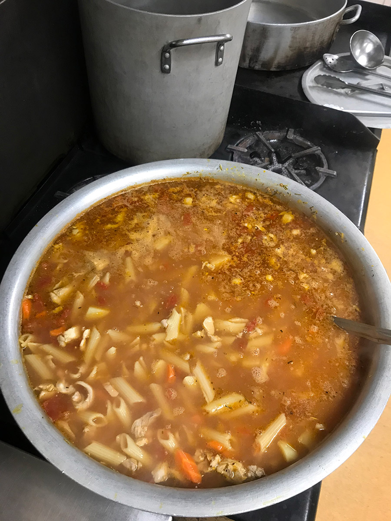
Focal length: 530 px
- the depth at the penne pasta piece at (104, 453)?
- ~58.7 centimeters.
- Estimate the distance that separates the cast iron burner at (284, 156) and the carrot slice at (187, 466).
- ~61.4 centimeters.
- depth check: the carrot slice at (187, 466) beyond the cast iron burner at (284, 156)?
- No.
